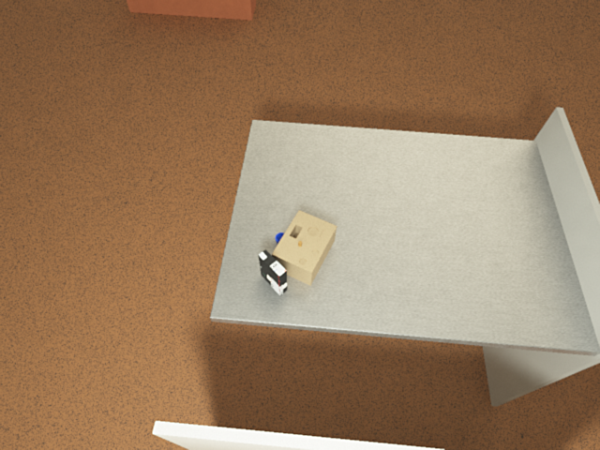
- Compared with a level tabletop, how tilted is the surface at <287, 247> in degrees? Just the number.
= 0
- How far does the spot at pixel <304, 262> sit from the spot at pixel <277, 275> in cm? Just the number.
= 9
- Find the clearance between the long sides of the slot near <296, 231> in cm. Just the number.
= 2
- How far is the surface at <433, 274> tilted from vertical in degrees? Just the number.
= 90
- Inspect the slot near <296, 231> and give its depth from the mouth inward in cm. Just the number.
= 4
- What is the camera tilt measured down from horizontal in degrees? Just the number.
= 57
